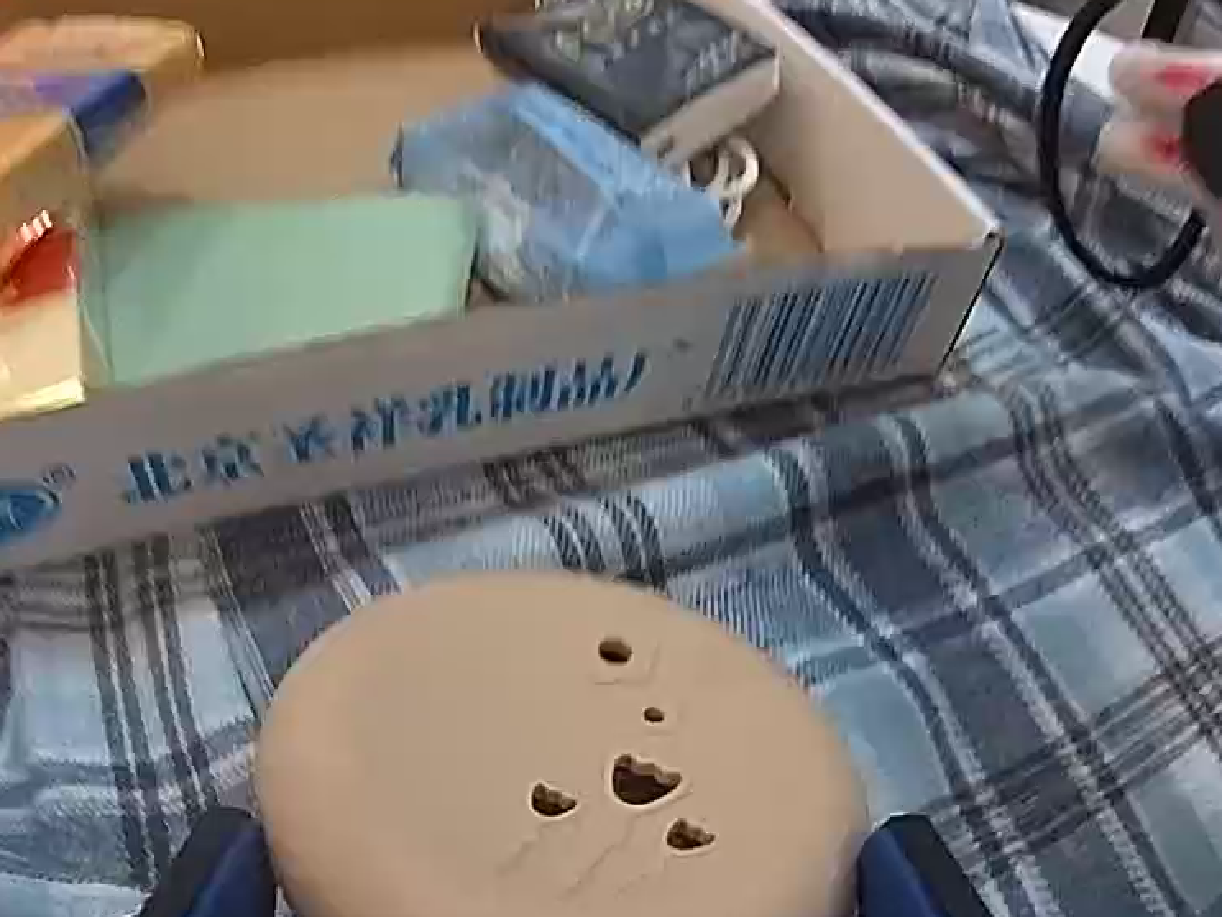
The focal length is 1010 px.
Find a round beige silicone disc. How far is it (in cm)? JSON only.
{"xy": [565, 825], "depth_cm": 10.8}
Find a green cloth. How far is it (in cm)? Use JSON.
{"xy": [201, 283], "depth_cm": 19.9}
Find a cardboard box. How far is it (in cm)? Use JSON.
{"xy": [329, 38], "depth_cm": 27.3}
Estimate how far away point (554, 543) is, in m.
0.166
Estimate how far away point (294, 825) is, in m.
0.106
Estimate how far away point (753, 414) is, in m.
0.201
